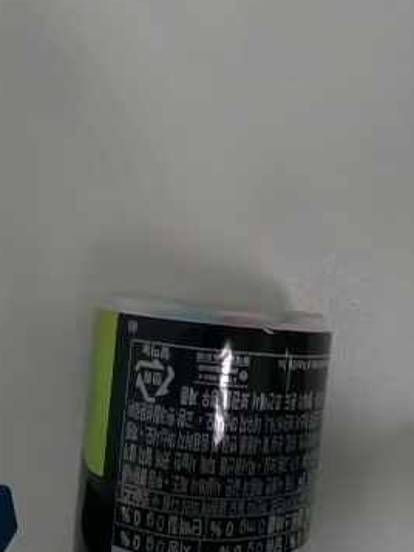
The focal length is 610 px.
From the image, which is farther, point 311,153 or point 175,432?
point 311,153

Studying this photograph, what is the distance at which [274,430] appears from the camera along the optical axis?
0.11 meters

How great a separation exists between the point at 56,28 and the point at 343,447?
0.13 meters

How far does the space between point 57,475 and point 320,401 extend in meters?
0.07

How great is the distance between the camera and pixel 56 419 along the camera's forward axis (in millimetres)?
152

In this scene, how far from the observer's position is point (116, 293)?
0.15 meters

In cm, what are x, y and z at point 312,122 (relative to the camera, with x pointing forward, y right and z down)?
(15.4, 2.7, -3.8)

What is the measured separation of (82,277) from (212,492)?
0.222ft

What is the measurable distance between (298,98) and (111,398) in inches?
3.46

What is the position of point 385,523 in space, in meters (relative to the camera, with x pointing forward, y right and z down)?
(0.145, 0.045, 0.062)

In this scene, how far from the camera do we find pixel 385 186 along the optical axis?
15.2cm

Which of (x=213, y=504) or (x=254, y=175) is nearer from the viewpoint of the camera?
(x=213, y=504)

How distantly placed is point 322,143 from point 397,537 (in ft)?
0.33

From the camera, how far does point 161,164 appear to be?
6.13 inches

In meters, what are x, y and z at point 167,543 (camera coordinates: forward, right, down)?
(0.110, -0.007, 0.050)

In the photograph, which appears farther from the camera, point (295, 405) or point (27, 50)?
point (27, 50)

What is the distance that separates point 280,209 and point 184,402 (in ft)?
0.20

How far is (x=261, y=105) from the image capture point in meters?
0.15

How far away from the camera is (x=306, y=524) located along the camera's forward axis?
122 mm

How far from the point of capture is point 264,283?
15.1cm

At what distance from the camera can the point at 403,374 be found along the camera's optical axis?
148 mm
